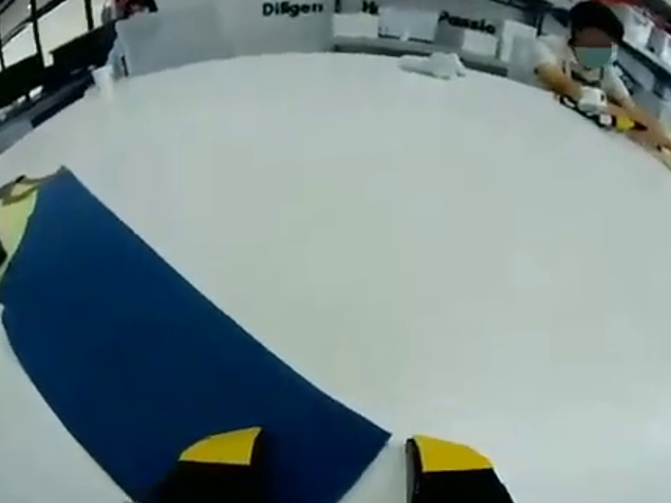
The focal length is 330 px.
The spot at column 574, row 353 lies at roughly 0.142 m from the camera.
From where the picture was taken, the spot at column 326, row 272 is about 0.185 m away.
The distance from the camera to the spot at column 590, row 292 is 0.176 m.
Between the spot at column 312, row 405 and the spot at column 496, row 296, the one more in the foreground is the spot at column 312, row 405.
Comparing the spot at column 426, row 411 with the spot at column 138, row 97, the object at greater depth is the spot at column 138, row 97.
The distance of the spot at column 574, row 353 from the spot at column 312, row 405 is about 0.144 m.
